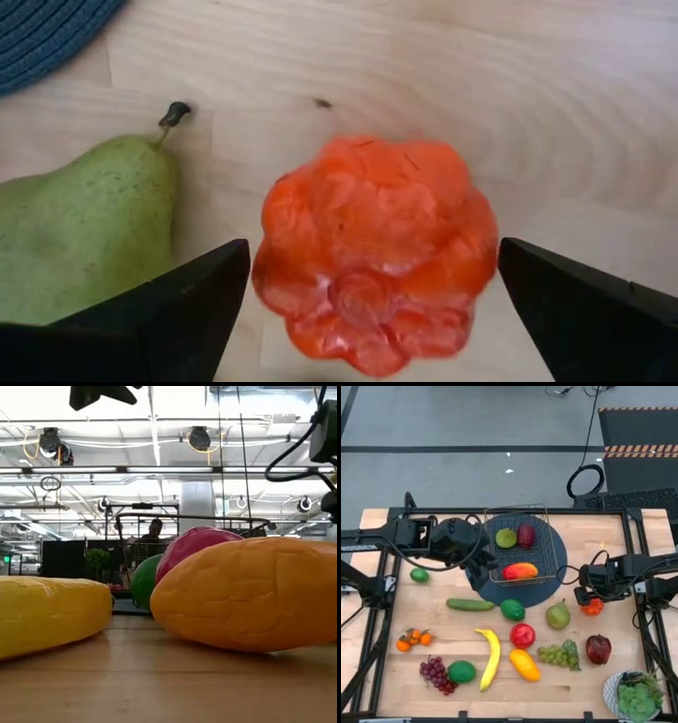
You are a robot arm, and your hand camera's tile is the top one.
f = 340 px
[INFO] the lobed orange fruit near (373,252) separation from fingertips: 2.0cm.
